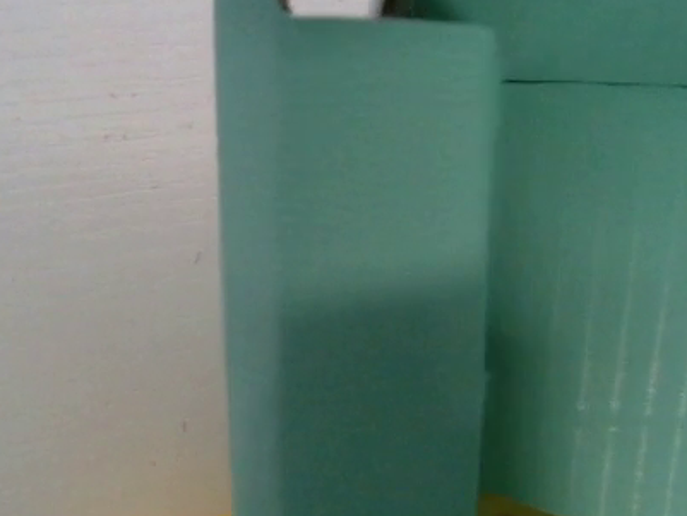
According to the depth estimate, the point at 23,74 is 3.3 in from the camera.
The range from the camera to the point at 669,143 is 4.2 in.
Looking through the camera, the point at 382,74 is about 1.9 in away.
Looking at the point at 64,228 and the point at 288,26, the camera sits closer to the point at 288,26.
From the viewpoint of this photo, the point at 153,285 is 3.5 in away.
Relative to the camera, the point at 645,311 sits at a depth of 4.2 in.
